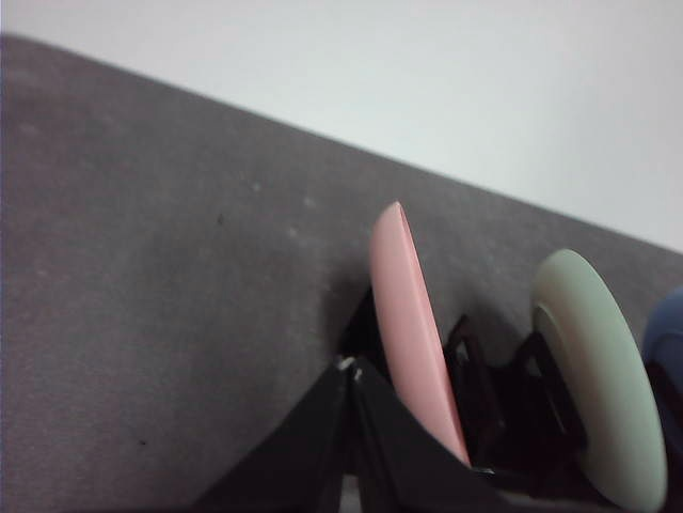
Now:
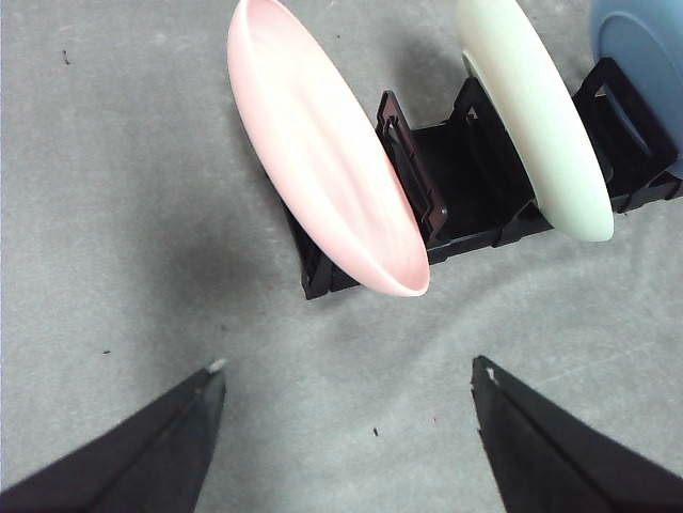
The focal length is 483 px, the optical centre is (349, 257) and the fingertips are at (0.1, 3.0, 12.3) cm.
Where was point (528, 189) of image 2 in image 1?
[582, 441]
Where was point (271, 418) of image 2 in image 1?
out of view
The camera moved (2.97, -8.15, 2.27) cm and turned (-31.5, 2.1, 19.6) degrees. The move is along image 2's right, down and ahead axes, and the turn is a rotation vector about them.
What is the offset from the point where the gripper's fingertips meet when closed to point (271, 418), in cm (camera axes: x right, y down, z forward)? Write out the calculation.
In image 1: out of view, so can't triangulate
Depth ≈ 31.5 cm
Right of the camera = (x − centre x) × depth ÷ focal length = (271 − 349) × 31.5 ÷ 483 = -5.1 cm
Down from the camera = (y − centre y) × depth ÷ focal length = (418 − 257) × 31.5 ÷ 483 = 10.5 cm
From the fingertips = (right, down, depth) − fingertips = (-5.1, 10.5, 31.5) − (0.1, 3.0, 12.3) = (-5.2, 7.5, 19.2) cm
Between the fingers? no
